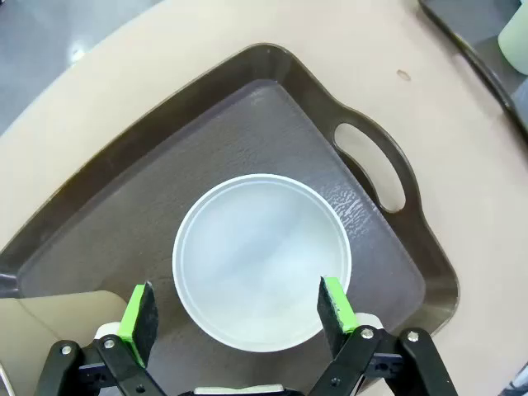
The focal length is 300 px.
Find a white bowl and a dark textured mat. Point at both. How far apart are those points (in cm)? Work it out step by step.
White bowl: pixel (262, 260), depth ≈ 23.0 cm
Dark textured mat: pixel (248, 140), depth ≈ 25.0 cm
Offset in the image plane ≈ 9.8 cm
Depth offset = 25.0 - 23.0 = 2.0 cm
Total distance = sqrt(offset in the image plane^2 + depth offset^2) = sqrt(9.8^2 + 2.0^2) = 10.0 cm
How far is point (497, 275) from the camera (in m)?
0.224
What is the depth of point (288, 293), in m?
0.222
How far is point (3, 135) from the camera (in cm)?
27.7
